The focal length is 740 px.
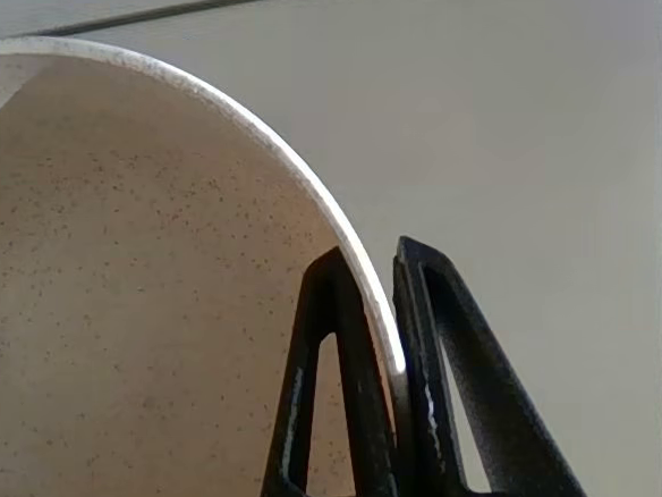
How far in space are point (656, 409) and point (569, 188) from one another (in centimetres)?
8.8

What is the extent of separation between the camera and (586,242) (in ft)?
0.822

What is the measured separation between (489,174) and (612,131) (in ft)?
0.132

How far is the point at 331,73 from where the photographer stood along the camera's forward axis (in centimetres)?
25.0

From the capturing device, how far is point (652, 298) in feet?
0.827

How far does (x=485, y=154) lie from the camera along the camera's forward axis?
24.9cm

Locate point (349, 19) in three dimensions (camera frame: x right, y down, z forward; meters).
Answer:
(0.006, -0.073, 0.243)

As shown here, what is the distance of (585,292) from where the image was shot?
0.256m

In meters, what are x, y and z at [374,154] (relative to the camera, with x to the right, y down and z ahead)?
(0.014, -0.031, 0.255)

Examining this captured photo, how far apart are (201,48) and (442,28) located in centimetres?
8.0

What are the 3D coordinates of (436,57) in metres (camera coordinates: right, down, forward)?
(0.034, -0.061, 0.242)

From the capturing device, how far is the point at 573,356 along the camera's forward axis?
0.263m

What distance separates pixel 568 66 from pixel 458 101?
0.035 metres

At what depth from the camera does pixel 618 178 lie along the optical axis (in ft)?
0.795

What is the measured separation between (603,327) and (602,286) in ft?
0.050

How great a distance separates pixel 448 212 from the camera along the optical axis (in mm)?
256

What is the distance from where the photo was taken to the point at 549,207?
0.250 meters

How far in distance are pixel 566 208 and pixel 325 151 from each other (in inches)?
3.26
